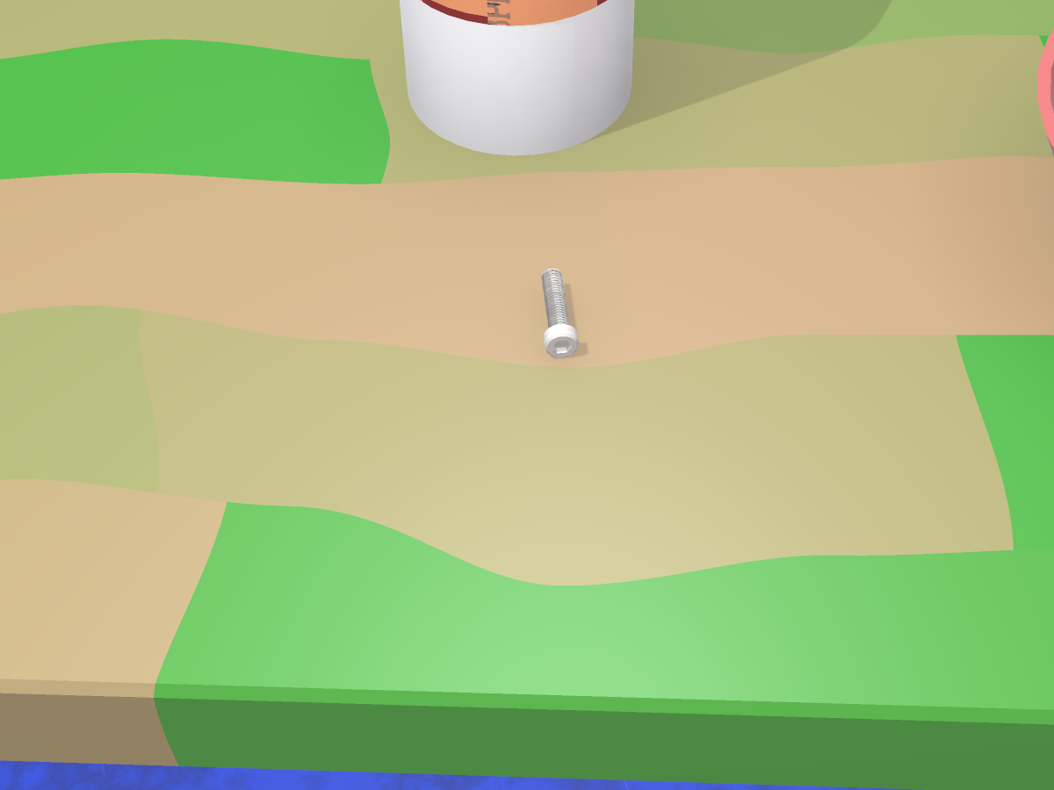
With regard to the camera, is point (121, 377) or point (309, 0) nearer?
point (121, 377)

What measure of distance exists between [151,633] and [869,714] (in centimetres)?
14.2

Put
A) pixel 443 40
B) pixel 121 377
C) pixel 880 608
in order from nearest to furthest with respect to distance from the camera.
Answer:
pixel 880 608 → pixel 121 377 → pixel 443 40

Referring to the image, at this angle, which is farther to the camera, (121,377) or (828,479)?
(121,377)

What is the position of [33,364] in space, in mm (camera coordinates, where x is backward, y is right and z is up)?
(-392, -113, 7)

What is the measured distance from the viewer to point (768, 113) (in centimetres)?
44.8

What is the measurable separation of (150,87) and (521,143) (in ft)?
0.34

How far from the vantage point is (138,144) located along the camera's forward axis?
17.49 inches

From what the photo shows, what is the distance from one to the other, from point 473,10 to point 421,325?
0.08m

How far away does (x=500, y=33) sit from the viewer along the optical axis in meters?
0.41

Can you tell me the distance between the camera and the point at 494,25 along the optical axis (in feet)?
1.34

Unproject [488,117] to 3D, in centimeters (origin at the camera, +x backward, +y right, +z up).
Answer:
(-43.0, -1.0, 7.0)

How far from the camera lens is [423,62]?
0.43m

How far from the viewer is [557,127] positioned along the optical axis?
17.08 inches

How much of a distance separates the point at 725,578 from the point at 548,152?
13.9 cm

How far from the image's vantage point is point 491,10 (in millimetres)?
406

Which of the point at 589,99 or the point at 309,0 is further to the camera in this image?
the point at 309,0

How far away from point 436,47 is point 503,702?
17.3cm

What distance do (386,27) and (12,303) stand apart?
0.14m

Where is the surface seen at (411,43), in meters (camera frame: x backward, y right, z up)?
(-0.432, -0.029, 0.089)

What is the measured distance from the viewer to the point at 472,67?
1.379 feet

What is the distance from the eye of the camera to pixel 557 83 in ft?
1.39

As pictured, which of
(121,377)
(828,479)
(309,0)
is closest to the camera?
(828,479)
